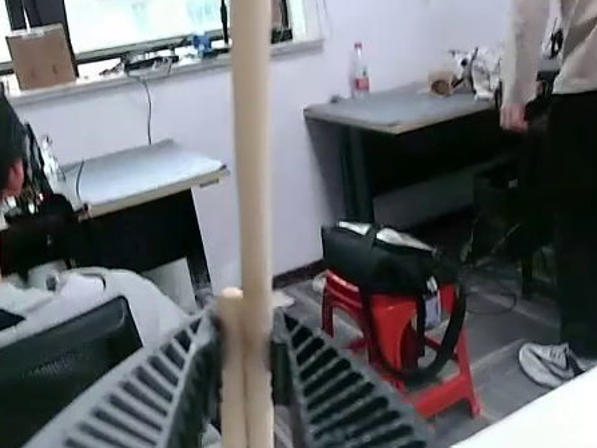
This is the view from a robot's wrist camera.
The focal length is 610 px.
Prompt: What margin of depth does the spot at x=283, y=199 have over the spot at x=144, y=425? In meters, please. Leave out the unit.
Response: 2.48

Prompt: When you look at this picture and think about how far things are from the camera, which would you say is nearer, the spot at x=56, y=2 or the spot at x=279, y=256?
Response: spot at x=56, y=2

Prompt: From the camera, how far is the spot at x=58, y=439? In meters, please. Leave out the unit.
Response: 0.09

